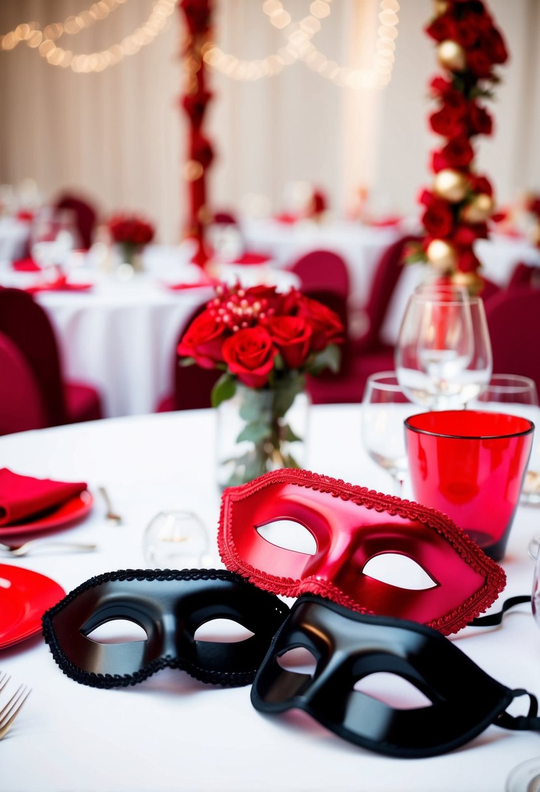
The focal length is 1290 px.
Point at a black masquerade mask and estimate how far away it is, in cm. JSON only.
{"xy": [386, 654], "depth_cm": 73.7}
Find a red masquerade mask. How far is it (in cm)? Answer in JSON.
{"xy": [354, 546], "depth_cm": 80.8}
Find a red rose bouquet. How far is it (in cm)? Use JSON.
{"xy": [262, 365], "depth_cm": 106.5}
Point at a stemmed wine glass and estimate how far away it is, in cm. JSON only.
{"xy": [443, 348], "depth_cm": 115.3}
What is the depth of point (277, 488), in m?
0.85
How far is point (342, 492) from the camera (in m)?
0.82
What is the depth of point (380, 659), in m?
0.74
